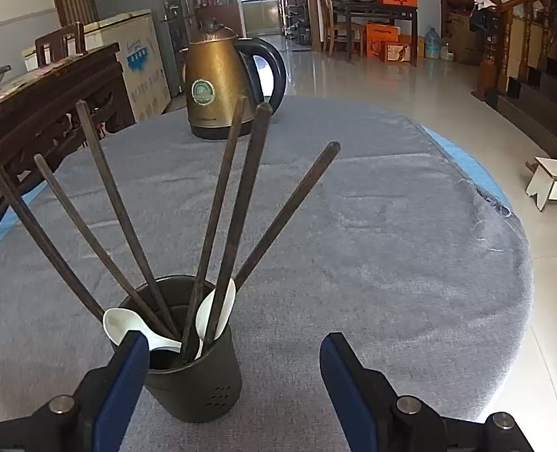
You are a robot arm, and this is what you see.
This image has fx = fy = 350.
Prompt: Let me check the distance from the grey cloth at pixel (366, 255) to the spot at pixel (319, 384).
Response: 6.6 in.

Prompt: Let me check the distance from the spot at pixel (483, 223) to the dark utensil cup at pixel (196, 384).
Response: 16.3 in.

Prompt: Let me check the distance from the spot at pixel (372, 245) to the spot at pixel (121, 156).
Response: 20.4 in.

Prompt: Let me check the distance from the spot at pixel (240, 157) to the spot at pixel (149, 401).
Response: 17.0 in.

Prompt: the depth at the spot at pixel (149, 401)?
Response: 10.1 in.

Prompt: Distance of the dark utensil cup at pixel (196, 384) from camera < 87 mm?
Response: No.

